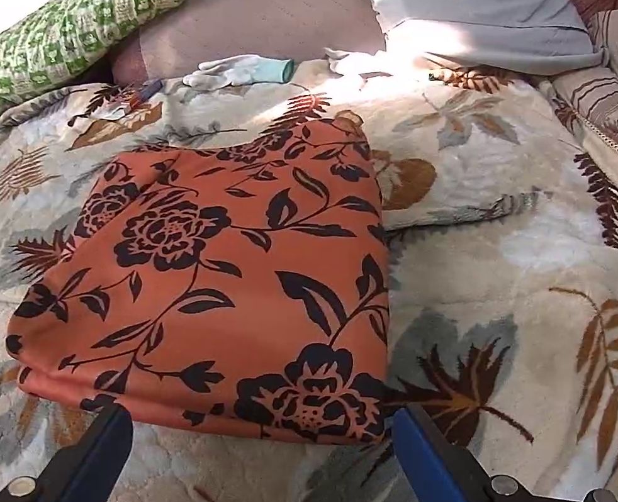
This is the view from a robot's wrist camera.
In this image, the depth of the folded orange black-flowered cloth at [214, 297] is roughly 217 mm.
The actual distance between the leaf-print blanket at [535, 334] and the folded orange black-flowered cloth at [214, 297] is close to 208 mm.
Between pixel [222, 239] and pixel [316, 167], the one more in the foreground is pixel [222, 239].
